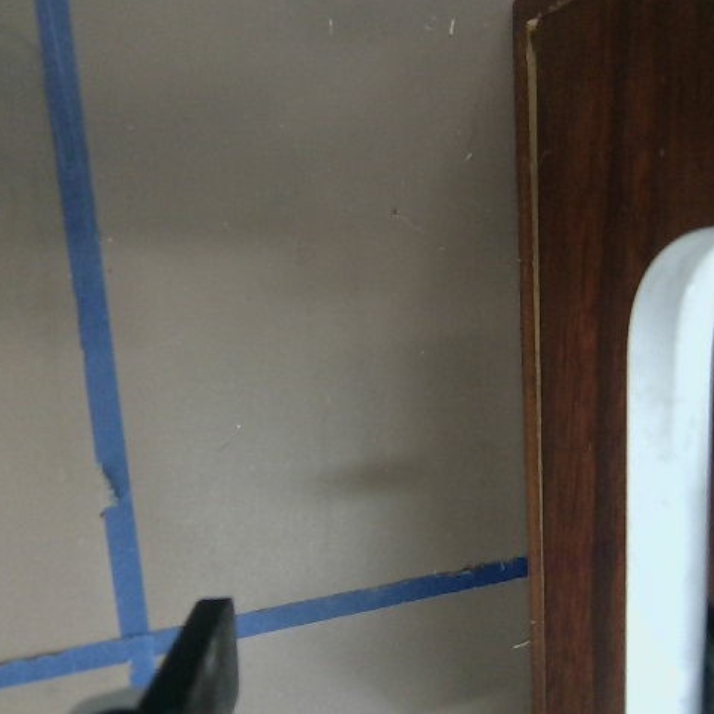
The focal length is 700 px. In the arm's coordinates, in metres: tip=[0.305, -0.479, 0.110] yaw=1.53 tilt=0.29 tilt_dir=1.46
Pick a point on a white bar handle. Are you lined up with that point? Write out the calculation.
White bar handle: pixel (674, 444)
Where the gripper would land: (338, 473)
Offset right in the picture ≈ 0.031 m
Offset up in the picture ≈ 0.045 m
Picture right, in the arm's axes = (cos(yaw), sin(yaw)) = (cos(1.53), sin(1.53)) = (0.041, 0.999)
Picture up, in the arm's axes = (-sin(yaw), cos(yaw)) = (-0.999, 0.041)
Move = offset right × picture right + offset up × picture up = 0.031 × (0.041, 0.999) + 0.045 × (-0.999, 0.041) = (-0.044, 0.033) m
Target = tip + move = (0.305, -0.479) + (-0.044, 0.033) = (0.261, -0.446) m
Distance to move = √((-0.044)² + 0.033²) = 0.055 m
Lined up (within 0.02 m)? 0.055 ≥ 0.02, so no
